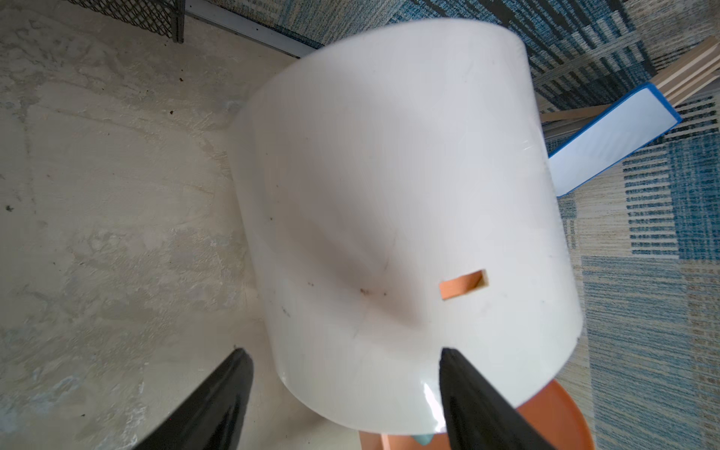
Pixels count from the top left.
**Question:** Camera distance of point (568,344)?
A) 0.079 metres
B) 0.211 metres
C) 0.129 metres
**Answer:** C

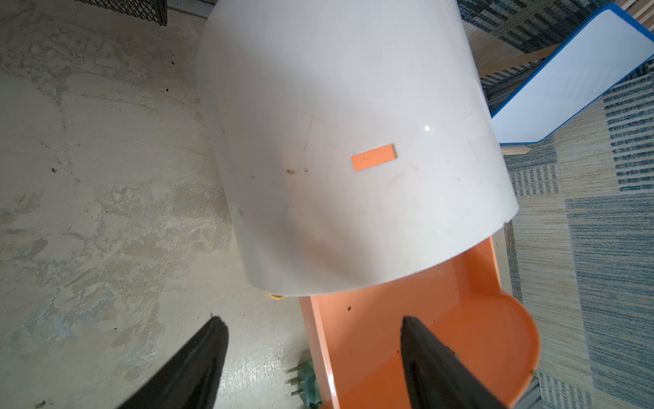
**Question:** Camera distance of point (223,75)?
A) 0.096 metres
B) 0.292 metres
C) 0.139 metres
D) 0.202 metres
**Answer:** C

